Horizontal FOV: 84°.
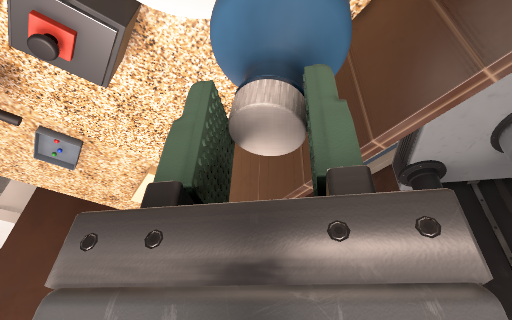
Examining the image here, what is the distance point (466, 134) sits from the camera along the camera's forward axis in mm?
504

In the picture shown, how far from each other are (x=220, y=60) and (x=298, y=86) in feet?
0.206

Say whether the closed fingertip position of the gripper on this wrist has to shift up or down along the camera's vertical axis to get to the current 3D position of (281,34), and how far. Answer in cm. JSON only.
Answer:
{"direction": "up", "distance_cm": 3.7}

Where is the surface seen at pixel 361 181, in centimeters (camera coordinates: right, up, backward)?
(2.7, -0.6, -7.4)

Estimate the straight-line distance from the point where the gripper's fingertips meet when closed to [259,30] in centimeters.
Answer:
4.1

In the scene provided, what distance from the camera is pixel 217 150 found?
0.115 m

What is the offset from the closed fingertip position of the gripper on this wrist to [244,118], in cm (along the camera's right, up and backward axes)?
(-0.9, -0.6, 0.6)

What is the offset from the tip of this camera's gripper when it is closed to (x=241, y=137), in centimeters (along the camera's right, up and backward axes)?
(-1.1, -1.3, -0.5)

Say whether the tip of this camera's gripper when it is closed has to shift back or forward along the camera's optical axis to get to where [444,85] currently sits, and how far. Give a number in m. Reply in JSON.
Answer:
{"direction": "forward", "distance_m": 0.153}

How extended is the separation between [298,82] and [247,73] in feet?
0.085

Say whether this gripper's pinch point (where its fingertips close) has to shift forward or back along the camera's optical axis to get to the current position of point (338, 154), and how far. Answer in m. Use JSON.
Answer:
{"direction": "back", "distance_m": 0.048}

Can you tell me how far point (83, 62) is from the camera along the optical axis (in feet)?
1.431

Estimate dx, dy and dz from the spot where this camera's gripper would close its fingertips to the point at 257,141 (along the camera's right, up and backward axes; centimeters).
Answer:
(-0.3, -1.5, -0.6)

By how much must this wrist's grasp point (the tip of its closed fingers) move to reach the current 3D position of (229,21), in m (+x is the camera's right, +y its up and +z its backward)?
(-0.018, 0.048, -0.019)

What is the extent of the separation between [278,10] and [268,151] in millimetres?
67

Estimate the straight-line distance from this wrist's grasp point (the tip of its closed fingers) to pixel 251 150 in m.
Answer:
0.024

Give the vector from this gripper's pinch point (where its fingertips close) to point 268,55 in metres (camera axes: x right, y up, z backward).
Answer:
(0.002, 0.027, -0.009)

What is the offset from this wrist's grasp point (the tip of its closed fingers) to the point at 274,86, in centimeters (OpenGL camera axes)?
(0.4, 0.8, 0.7)

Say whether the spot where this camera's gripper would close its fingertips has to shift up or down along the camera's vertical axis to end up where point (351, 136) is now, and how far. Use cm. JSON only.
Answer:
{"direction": "down", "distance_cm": 1.7}

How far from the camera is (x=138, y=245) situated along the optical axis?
0.069 m
